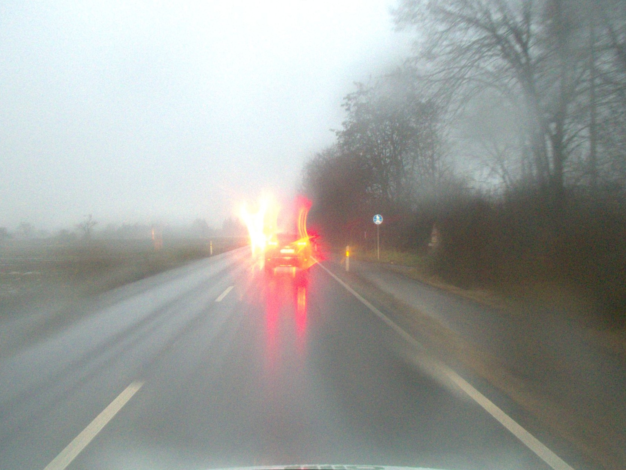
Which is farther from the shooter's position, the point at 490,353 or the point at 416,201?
the point at 416,201

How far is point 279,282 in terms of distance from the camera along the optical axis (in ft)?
76.2

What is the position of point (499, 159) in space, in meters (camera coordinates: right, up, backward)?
(7.37, 2.84, -25.11)

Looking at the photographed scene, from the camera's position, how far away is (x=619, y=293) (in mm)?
12004

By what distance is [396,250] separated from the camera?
146 feet

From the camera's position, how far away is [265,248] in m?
23.4

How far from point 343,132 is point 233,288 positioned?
32.4 meters

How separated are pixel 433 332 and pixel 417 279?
14.2 meters

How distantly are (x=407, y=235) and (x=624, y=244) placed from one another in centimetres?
3164

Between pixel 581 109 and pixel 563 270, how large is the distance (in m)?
4.38

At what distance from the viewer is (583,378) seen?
7847 millimetres

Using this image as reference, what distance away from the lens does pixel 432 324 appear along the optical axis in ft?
39.9

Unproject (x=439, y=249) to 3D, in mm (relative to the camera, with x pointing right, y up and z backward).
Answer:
(5785, -644, -28995)

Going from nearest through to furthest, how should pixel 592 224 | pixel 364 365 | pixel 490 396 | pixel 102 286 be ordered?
pixel 490 396, pixel 364 365, pixel 592 224, pixel 102 286

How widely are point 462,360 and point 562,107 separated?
20869 mm

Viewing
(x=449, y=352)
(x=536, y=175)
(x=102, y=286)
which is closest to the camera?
(x=449, y=352)

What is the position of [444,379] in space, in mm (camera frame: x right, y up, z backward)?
(1460, -1522, -7041)

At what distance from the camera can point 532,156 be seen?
77.2ft

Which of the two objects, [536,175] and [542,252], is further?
[536,175]

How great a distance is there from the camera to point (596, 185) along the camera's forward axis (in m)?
13.6

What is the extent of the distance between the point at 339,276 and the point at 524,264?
692cm

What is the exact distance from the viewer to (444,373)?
7.38 meters

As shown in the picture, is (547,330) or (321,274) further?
(321,274)
